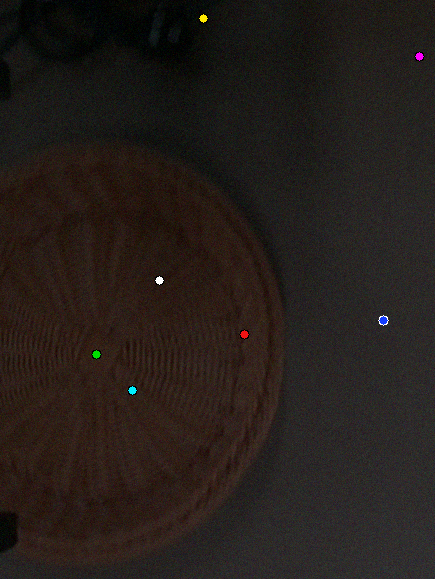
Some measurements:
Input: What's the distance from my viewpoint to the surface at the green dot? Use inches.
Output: 20.7 inches
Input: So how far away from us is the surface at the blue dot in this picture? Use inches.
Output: 19.2 inches
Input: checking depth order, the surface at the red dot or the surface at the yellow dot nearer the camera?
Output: the surface at the red dot
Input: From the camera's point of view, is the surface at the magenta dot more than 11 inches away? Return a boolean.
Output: true
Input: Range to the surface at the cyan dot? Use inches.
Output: 20.1 inches
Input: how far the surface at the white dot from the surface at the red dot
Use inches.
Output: 3.1 inches
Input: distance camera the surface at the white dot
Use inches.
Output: 20.7 inches
